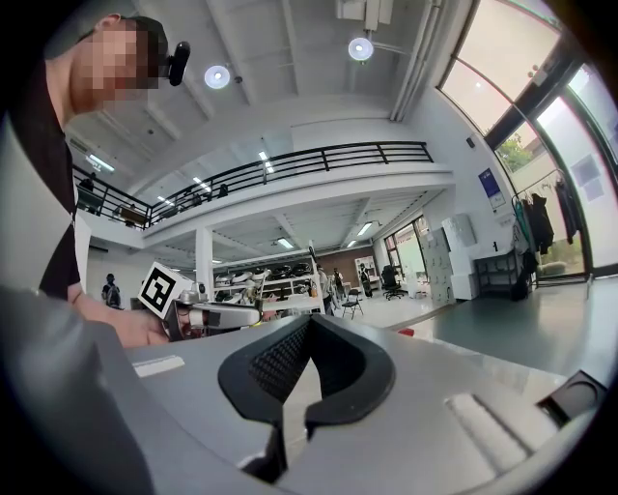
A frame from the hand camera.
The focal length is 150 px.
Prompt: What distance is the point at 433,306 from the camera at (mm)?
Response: 2617mm

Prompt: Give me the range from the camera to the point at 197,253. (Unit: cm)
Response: 232.7cm

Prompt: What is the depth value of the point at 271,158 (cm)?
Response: 291.5cm

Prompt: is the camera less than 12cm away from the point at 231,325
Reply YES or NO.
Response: NO

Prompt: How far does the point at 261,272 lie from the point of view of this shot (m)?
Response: 2.413m

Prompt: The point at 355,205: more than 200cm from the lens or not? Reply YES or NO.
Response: YES

